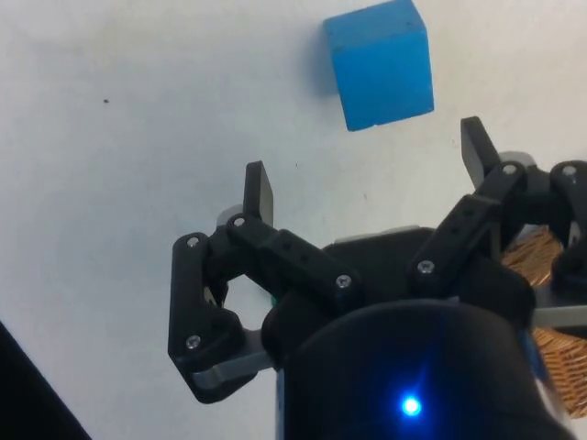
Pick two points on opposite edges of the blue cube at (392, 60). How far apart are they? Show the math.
Physical span ~ 4.9 cm
Endpoints: (335, 75), (428, 52)
Span in pixels = sqrt((428 - 335)**2 + (75 - 52)**2) = 96 px
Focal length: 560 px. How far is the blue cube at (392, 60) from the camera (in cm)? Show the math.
Depth = focal length * physical span / span in pixels = 560 * 4.9 / 96 = 28.6 cm
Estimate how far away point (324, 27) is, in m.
0.330
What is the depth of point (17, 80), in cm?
34.8
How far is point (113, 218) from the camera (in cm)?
41.9
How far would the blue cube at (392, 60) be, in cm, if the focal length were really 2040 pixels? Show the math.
Depth = focal length * physical span / span in pixels = 2040 * 4.9 / 96 = 104.1 cm
